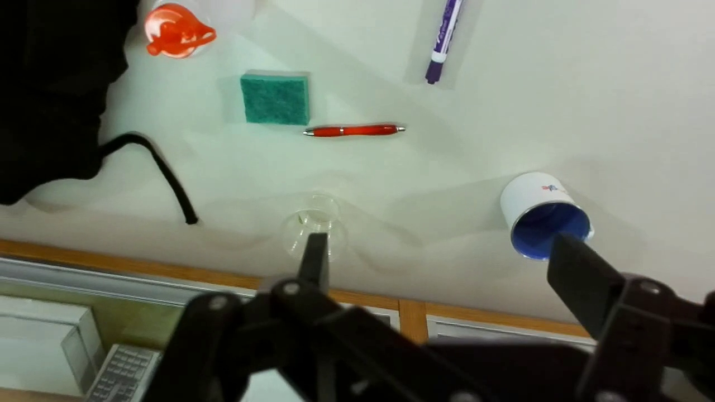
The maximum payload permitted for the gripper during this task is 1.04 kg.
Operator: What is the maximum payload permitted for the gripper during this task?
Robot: The maximum permitted payload is 1.04 kg.
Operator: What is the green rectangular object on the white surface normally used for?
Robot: It is normally used for scrubbing and cleaning dishes or surfaces.
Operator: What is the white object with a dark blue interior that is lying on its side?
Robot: It is a mug.
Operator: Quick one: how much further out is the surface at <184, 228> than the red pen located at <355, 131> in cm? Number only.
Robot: 11.6
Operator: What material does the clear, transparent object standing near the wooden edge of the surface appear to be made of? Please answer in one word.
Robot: Glass
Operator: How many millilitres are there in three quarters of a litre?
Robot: There are 750 millilitres in three quarters of a litre.
